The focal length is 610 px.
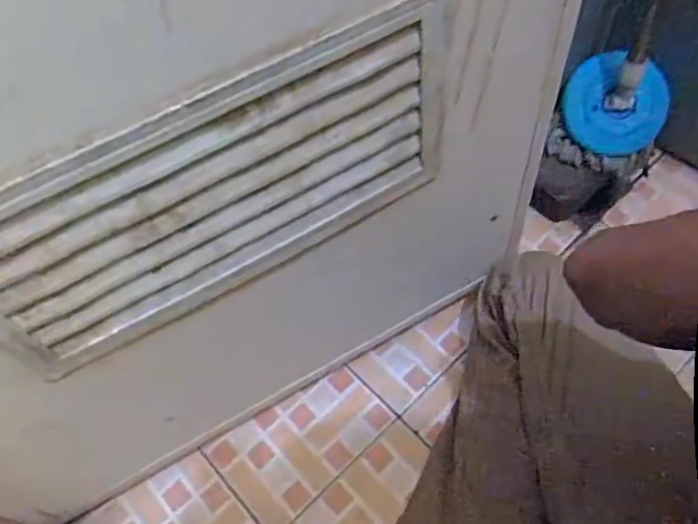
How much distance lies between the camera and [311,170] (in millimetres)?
449

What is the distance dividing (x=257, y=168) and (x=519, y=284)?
1.268 feet

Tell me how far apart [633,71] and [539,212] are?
8.53 inches

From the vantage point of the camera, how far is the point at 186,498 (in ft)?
2.350

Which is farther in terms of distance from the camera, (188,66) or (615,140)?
(615,140)

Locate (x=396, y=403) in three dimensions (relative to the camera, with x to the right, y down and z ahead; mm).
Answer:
(60, 177, 760)

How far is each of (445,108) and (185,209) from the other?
22.0 centimetres

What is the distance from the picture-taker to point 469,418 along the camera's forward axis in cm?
68.9

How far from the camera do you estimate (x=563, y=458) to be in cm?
63.2

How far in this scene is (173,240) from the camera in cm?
42.5

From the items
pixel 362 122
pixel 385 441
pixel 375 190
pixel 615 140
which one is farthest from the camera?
pixel 615 140

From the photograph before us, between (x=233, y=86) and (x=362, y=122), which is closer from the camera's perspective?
(x=233, y=86)

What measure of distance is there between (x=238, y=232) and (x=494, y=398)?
1.281 feet

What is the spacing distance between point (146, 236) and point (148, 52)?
5.42 inches

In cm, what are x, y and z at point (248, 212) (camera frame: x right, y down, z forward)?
(-7.3, -3.6, 44.3)

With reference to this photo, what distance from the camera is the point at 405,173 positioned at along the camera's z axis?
0.514m

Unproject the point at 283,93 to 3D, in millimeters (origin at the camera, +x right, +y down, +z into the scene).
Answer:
(-40, -105, 377)

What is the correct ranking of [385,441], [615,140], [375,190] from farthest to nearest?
[615,140] > [385,441] > [375,190]

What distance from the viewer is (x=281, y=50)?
353mm

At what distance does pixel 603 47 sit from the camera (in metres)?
0.821

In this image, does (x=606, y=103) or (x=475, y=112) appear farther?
(x=606, y=103)

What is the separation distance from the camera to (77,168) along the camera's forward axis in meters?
0.336

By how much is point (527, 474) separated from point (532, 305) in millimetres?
181
